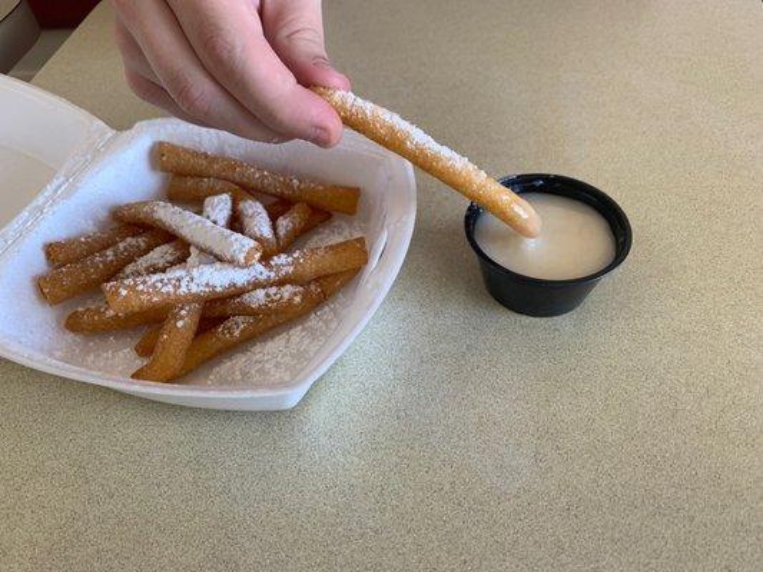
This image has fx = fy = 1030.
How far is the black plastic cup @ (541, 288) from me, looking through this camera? 15.5 inches
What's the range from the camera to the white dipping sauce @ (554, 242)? 16.3 inches
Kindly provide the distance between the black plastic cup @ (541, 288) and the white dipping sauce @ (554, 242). 1.1 inches
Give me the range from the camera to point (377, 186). 17.4 inches
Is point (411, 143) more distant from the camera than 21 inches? No
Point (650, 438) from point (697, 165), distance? 6.1 inches
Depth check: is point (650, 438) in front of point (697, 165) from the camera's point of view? Yes
